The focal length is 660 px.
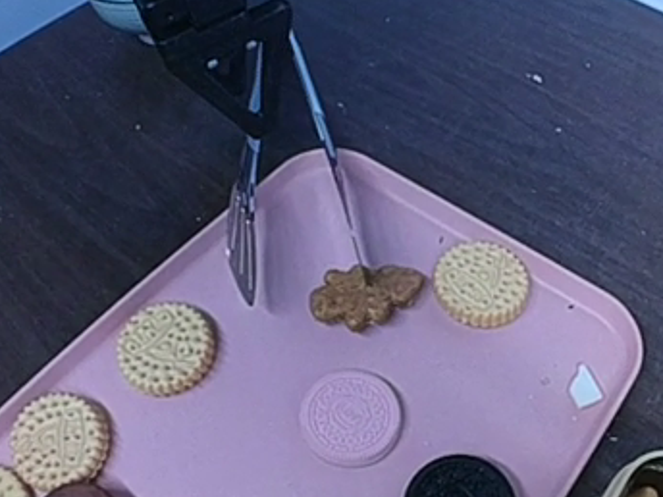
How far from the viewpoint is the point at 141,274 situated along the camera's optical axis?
0.343m

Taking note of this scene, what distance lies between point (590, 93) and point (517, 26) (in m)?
0.094

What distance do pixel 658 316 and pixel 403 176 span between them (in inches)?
6.49

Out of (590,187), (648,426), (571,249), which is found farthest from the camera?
(590,187)

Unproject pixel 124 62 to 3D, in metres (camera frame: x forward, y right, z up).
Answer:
(0.463, -0.158, 0.137)

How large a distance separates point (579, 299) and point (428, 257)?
0.081m

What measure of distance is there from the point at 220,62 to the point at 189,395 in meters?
0.157

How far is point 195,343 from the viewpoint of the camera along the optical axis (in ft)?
0.986

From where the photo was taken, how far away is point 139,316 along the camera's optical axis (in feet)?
1.017

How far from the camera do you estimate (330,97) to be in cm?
42.7

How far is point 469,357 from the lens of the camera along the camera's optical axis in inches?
11.84

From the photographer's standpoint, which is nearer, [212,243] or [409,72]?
[212,243]

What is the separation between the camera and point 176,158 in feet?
1.299

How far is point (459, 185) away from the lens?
14.72 inches

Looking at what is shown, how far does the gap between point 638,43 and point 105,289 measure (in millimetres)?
429

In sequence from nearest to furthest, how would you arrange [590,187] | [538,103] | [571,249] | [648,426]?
[648,426]
[571,249]
[590,187]
[538,103]

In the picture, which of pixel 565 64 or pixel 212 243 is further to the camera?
pixel 565 64

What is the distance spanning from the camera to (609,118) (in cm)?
40.8

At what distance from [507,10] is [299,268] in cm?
30.2

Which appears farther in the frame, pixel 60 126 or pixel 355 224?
pixel 60 126

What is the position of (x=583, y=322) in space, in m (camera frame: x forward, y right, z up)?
(0.308, 0.124, -0.038)

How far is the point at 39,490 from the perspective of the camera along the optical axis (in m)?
0.259

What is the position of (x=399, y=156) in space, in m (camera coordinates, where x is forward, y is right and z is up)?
(0.390, 0.041, 0.055)
